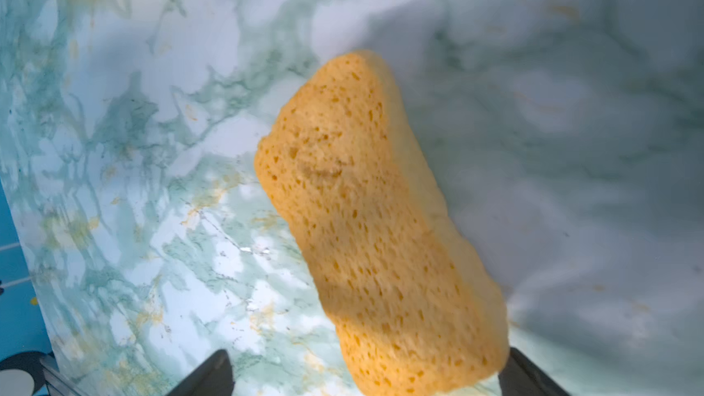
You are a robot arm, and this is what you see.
The lateral shift required before the jaws line up with the sponge at (409, 296) is 0.017m to the right.
To line the gripper up with the sponge at (409, 296) in its own frame, it must move 0.025m up.
The estimated depth of the sponge at (409, 296) from the camera is 0.089m.
